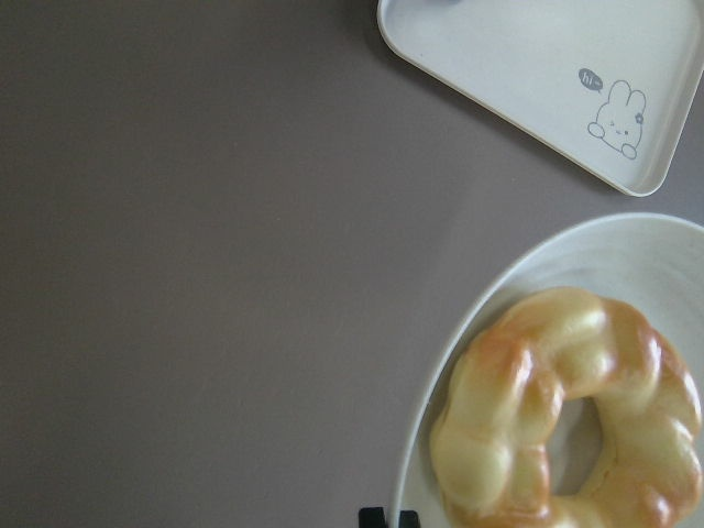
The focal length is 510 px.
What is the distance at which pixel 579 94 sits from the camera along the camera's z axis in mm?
450

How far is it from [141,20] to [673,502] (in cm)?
39.4

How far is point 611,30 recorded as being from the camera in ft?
1.510

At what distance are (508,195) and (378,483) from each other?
0.255 meters

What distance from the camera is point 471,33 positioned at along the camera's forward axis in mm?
418

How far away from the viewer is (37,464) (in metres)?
0.326

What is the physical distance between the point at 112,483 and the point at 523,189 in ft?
1.250

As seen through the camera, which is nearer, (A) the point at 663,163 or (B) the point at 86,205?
(B) the point at 86,205

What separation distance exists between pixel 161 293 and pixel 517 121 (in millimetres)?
313

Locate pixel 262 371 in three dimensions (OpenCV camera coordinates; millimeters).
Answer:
(-65, 75, 369)

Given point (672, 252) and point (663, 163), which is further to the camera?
point (663, 163)

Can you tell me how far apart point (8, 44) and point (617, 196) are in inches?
19.13

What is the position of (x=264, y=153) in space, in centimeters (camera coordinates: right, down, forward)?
(-6.3, -8.2, 36.9)

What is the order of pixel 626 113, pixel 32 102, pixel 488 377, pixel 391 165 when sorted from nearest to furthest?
1. pixel 488 377
2. pixel 32 102
3. pixel 391 165
4. pixel 626 113

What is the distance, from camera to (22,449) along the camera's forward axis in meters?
0.323

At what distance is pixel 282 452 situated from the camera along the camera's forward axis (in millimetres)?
373

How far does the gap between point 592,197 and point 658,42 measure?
0.167 m

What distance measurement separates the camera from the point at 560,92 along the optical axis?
44.4 cm

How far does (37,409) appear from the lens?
0.326 meters

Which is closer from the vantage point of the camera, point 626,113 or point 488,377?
point 488,377

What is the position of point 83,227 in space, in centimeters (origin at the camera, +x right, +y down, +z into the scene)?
(-17.6, -2.6, 33.4)

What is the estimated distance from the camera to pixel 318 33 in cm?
38.1

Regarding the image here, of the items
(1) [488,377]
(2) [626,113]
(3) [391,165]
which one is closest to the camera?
(1) [488,377]
